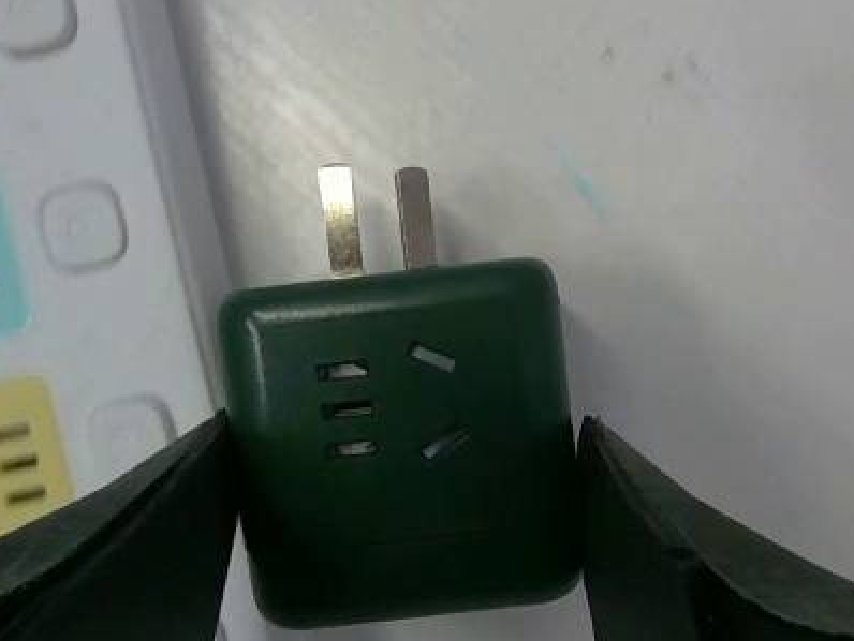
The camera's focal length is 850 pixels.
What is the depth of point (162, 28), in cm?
17.3
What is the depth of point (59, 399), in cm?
16.3
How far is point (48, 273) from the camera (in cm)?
16.1
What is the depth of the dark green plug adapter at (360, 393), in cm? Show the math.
Real size ≈ 5.4 cm
Edges: (227, 407), (562, 372)
Size in the image = √((562 - 227)² + (407 - 372)²) = 337 px
Distance from the camera = focal length · real size / size in the image = 850 · 5.4 / 337 = 13.6 cm
